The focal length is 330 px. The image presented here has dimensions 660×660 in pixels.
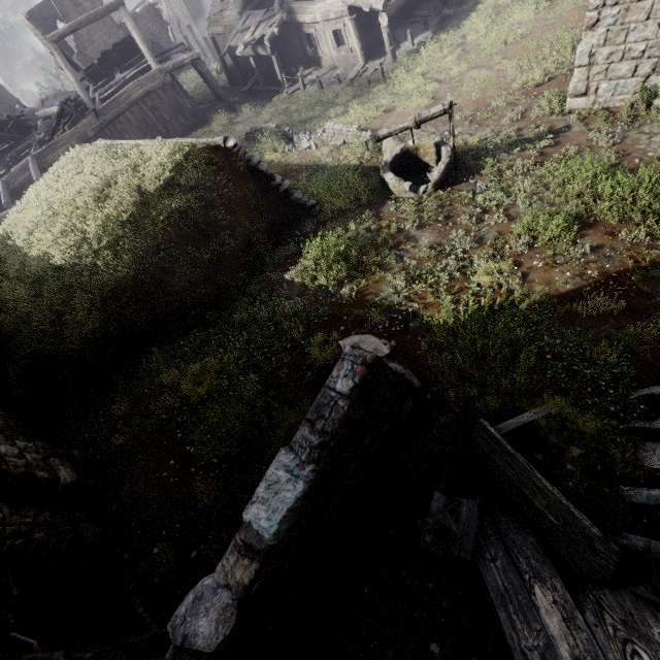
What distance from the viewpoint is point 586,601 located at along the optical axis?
129 inches

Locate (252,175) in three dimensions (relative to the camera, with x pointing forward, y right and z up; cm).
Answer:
(901, -213, 421)

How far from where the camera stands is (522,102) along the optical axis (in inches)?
447

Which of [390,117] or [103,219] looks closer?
[103,219]

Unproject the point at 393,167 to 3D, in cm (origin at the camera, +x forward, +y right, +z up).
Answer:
(1024, 197, 504)

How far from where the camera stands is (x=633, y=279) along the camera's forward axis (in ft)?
18.7

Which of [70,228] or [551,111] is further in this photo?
[551,111]

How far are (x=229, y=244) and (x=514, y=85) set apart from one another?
39.1 feet

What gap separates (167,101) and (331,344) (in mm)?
22606

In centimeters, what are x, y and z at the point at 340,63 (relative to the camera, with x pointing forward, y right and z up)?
(2012, 66, 1626)

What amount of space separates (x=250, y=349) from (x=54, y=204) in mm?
6932

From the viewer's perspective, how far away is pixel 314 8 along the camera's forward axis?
18578mm

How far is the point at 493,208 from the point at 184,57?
2154cm

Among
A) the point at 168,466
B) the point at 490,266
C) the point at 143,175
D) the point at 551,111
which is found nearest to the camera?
the point at 168,466

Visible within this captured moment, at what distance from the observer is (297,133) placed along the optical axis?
16.0m

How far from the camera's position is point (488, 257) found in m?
7.28

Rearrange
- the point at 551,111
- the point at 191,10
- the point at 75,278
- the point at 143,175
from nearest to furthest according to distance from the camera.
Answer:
the point at 75,278, the point at 143,175, the point at 551,111, the point at 191,10

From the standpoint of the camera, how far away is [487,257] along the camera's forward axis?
723 centimetres

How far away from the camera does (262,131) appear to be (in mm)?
15984

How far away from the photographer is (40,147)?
65.5 feet

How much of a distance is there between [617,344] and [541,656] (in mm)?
4222

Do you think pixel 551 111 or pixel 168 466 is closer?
pixel 168 466

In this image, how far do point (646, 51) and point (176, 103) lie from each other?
22.8 meters
